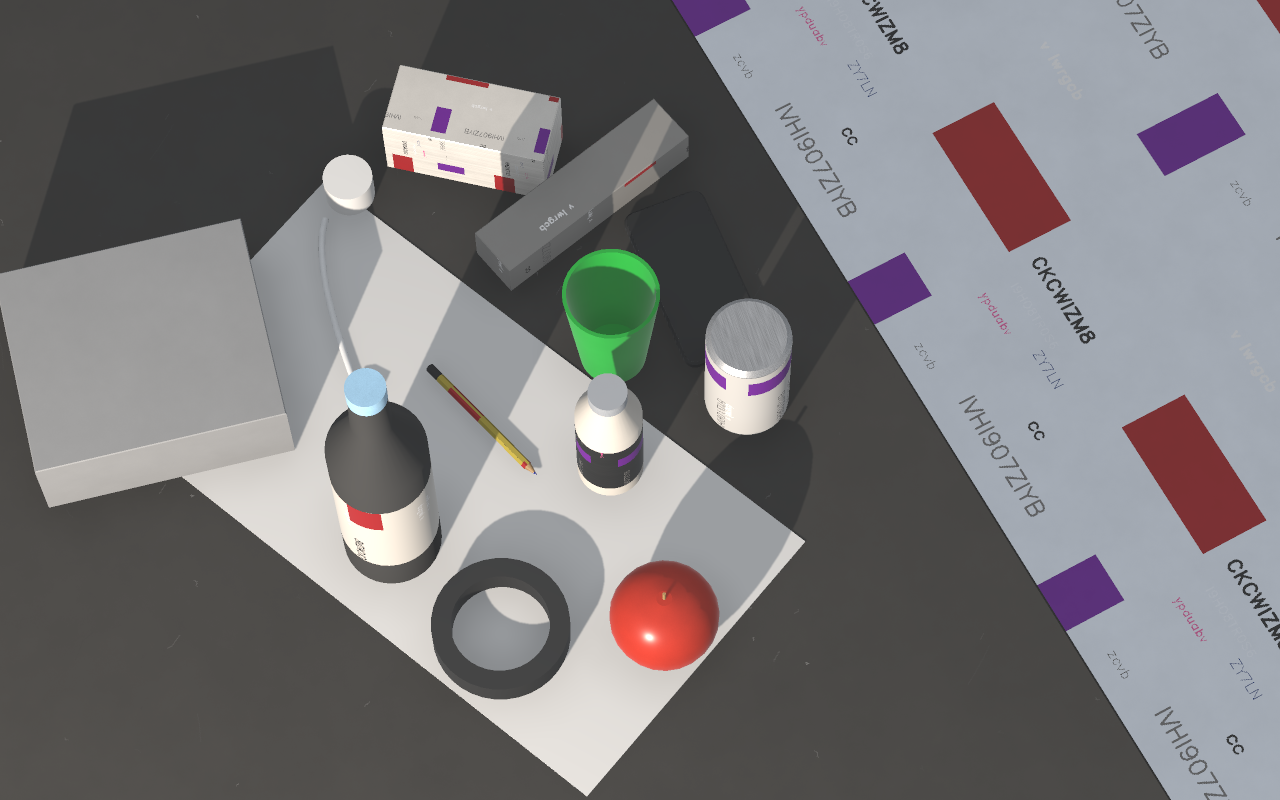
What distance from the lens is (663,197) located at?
10.632 feet

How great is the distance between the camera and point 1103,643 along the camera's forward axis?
3.868m

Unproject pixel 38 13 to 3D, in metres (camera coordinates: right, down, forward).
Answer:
(-0.492, -0.316, 3.309)

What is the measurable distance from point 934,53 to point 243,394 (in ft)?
4.043

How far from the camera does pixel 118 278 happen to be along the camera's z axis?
3.134 m

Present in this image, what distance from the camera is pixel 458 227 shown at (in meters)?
3.232

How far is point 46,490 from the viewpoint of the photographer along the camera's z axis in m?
3.110

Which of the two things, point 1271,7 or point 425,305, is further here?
point 1271,7

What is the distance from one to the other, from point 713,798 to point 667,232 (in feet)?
1.534

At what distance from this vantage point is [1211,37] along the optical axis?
4116 millimetres

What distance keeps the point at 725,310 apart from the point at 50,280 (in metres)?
0.526

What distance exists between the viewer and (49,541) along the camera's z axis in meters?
3.133

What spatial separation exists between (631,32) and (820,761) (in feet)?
2.092

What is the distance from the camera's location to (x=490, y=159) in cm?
319.5

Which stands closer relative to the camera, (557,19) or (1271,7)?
(557,19)

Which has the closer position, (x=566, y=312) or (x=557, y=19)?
(x=566, y=312)

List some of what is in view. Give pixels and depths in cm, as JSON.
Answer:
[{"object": "pencil", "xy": [480, 418], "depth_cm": 316.0}, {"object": "box", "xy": [582, 194], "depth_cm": 319.9}]

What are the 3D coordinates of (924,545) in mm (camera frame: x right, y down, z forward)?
(220, 112, 3125)
